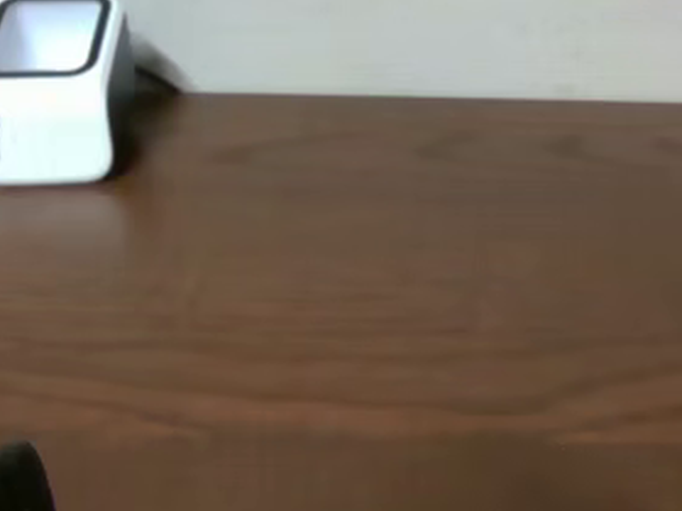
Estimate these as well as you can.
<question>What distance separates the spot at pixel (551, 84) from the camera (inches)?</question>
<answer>Somewhere near 23.0 in.</answer>
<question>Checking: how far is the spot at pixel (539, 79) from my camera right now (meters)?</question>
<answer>Its depth is about 0.583 m.</answer>
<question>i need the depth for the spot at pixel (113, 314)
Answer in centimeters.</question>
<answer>The depth is 39.9 cm.</answer>
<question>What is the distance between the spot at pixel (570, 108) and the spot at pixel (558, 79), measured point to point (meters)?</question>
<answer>I'd say 0.026 m.</answer>
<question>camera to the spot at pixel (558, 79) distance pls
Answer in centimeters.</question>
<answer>I'd estimate 58.1 cm.</answer>
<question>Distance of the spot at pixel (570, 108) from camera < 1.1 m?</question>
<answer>yes</answer>
